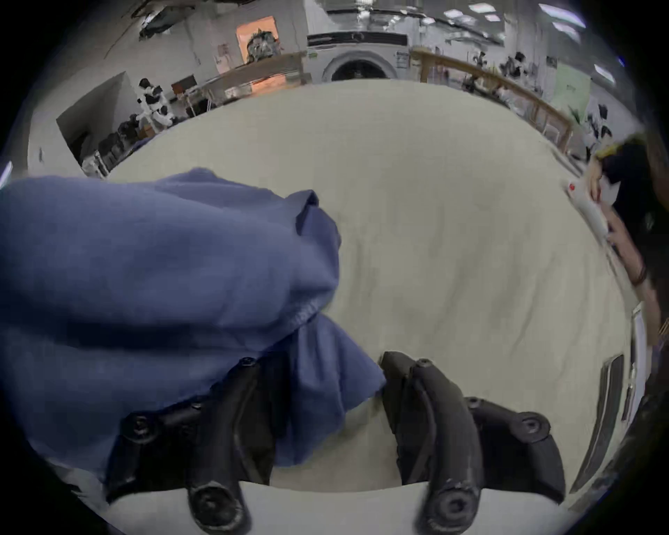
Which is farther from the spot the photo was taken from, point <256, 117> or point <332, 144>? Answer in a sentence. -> I'd go with point <256, 117>.
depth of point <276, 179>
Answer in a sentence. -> That's 18.9 centimetres.
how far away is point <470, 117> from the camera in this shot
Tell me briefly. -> 28.2 centimetres, roughly.
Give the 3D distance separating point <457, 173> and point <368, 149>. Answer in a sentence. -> That's roughly 10.2 centimetres.
